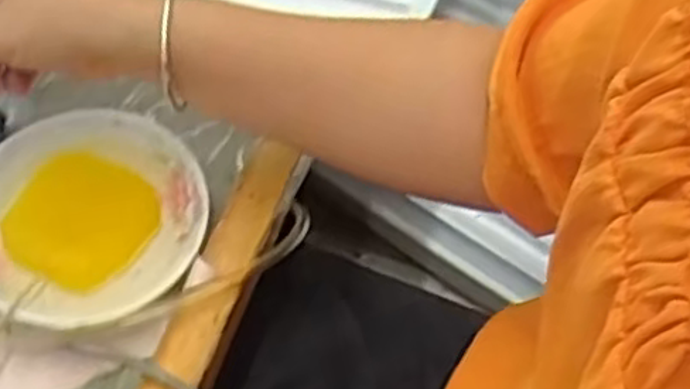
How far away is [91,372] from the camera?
0.489m

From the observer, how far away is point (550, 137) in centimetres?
42.1

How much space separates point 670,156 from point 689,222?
23 mm

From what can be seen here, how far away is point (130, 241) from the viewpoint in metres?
0.513

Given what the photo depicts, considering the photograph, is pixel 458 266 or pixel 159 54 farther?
pixel 458 266

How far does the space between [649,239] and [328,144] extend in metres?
0.229

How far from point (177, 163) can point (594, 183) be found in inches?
11.17

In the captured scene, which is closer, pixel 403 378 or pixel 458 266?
pixel 403 378

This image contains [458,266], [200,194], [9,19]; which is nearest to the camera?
[9,19]

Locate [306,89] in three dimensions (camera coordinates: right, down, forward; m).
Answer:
(-0.020, -0.054, 0.473)

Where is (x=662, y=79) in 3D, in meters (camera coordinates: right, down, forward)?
(0.102, -0.037, 0.296)

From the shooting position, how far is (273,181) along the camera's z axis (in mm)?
528

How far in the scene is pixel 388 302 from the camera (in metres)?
0.939

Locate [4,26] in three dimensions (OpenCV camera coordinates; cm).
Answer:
(-16.5, -8.2, 44.7)

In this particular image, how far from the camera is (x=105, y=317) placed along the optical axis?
47.4 cm

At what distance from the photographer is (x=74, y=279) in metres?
0.499

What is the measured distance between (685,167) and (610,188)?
0.102 feet

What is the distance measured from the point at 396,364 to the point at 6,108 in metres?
0.285

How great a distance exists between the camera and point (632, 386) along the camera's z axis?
27.3 cm

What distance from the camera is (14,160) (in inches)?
20.31

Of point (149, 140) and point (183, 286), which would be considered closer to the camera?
point (183, 286)

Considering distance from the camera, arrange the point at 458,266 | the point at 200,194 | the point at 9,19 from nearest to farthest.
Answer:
the point at 9,19
the point at 200,194
the point at 458,266

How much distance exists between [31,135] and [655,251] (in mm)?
366
